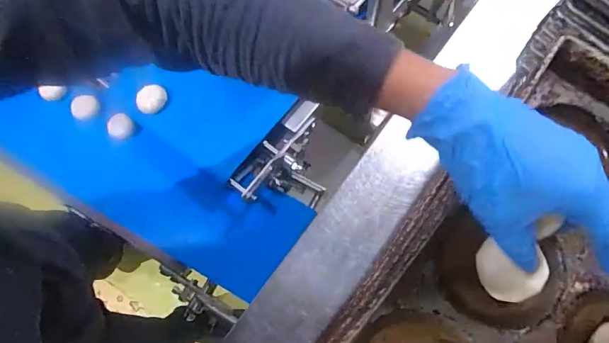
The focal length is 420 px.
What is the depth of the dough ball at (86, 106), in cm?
85.2
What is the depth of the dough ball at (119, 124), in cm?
83.8
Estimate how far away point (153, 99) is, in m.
0.75
